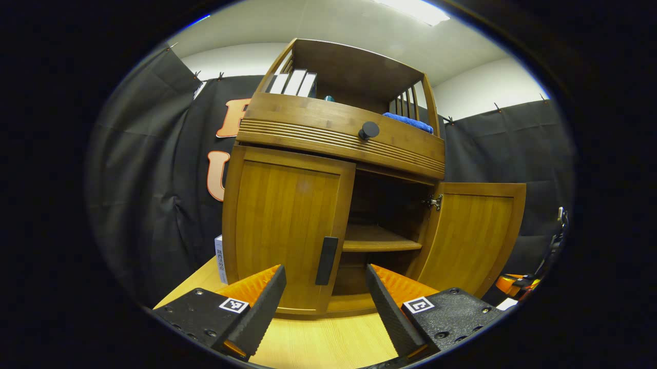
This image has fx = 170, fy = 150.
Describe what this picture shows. A two-fingered gripper faces a wooden cabinet with one lower door open, in a space lined with dark curtains.
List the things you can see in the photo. A wooden cabinet, some white upright items, a blue item on the shelf, dark curtains, large orange-pink letters and two gripper fingers are in view.
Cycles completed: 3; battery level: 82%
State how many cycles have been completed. 3 cycles have been completed.
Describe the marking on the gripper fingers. Black-and-white square tags
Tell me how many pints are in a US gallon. There are 8 pints in a US gallon.
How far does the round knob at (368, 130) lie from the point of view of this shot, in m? 0.318 meters
